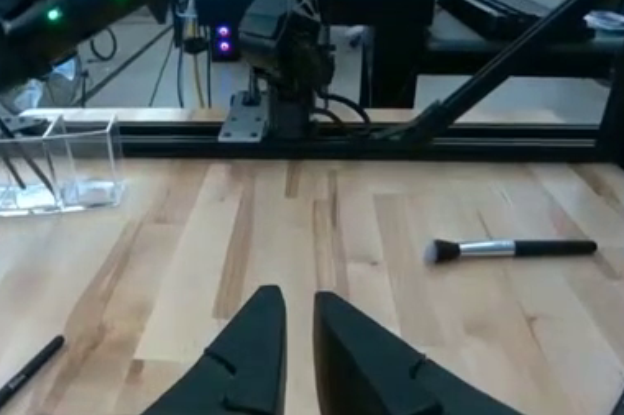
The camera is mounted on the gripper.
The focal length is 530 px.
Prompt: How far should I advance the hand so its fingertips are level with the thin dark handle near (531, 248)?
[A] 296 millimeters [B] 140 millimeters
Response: [A]

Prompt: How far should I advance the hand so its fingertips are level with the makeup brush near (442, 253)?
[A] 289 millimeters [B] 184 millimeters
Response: [A]

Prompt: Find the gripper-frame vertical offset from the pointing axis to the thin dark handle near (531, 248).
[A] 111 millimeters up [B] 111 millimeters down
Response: [B]

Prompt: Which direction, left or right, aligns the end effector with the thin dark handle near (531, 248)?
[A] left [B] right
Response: [B]

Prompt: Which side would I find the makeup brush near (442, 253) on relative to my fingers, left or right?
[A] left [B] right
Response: [B]

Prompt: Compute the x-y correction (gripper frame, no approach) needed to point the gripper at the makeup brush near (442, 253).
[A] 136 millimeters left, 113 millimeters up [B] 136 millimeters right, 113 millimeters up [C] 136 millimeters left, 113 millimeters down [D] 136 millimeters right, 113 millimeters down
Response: [D]

